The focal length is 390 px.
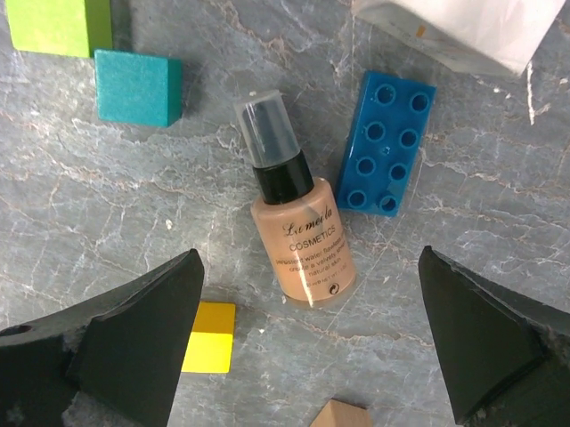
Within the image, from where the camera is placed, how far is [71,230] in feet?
0.619

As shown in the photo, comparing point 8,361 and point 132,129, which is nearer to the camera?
point 8,361

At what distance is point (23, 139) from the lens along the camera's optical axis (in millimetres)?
171

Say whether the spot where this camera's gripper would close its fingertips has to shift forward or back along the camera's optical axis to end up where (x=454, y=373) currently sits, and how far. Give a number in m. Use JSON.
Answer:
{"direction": "back", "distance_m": 0.040}

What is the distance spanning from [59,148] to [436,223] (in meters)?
0.184

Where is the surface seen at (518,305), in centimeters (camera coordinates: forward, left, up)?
(8.6, -5.5, -2.2)

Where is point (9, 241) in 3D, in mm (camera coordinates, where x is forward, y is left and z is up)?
(189, 128, -13)

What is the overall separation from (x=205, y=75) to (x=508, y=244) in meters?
0.183

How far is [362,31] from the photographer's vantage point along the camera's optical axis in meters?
0.163

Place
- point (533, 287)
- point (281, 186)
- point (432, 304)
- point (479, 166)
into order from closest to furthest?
1. point (432, 304)
2. point (281, 186)
3. point (479, 166)
4. point (533, 287)

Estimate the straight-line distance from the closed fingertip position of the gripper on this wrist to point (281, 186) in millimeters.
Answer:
31

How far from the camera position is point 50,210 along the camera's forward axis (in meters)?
0.184

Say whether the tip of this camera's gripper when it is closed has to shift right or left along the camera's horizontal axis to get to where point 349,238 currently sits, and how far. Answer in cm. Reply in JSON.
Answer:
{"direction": "right", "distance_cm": 2.4}

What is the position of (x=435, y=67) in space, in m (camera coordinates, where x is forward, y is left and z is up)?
(0.170, -0.068, 0.067)

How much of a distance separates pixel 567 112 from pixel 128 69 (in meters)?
0.202

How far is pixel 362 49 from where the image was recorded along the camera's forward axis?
6.52 inches

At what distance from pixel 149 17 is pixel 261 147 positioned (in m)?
0.068

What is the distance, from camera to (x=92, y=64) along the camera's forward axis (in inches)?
6.38

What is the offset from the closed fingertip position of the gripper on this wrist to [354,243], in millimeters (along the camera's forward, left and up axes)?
(53, -27, 1)

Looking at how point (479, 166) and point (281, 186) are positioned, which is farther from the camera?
point (479, 166)

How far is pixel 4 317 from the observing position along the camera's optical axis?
20.4 centimetres

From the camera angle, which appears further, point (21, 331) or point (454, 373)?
point (454, 373)

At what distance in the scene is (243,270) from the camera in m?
0.204

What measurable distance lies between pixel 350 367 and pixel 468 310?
0.504ft

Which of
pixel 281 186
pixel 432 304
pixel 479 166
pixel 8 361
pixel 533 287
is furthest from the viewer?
pixel 533 287

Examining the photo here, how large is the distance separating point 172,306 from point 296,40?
0.117m

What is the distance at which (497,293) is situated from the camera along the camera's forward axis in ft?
0.311
